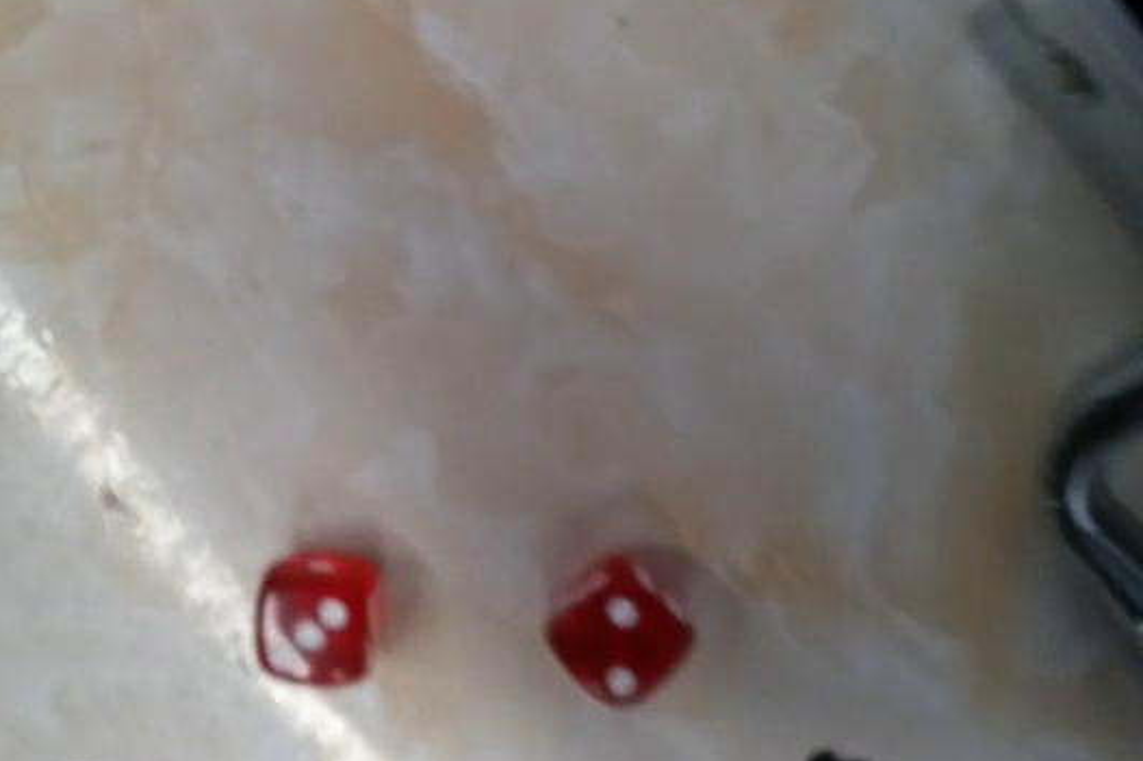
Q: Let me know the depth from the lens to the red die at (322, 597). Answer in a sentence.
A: It's 14.7 cm away.
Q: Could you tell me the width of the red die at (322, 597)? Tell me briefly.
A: roughly 1.7 cm
